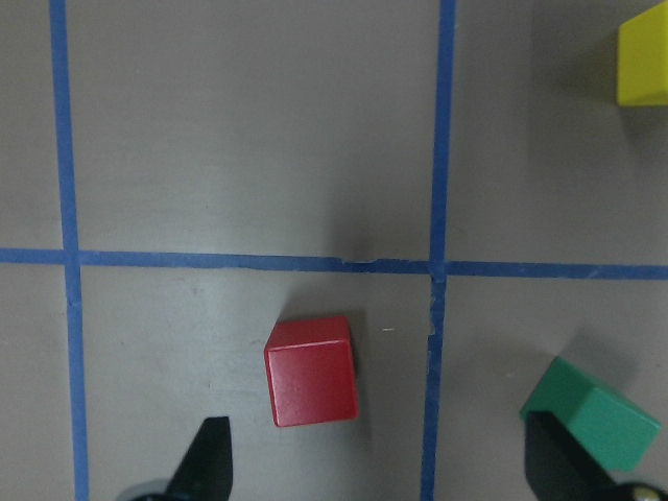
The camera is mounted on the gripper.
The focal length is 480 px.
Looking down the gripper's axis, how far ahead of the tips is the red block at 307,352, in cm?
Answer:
11.1 centimeters.
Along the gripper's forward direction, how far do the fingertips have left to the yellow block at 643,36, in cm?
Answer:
13.3 centimeters.
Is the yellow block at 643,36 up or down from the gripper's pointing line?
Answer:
Up.
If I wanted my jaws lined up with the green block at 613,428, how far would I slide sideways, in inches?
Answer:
5.8 inches right.
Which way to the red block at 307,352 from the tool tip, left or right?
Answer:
Left.
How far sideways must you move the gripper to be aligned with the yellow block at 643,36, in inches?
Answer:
6.3 inches right.
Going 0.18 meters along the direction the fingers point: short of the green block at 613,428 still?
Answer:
No.
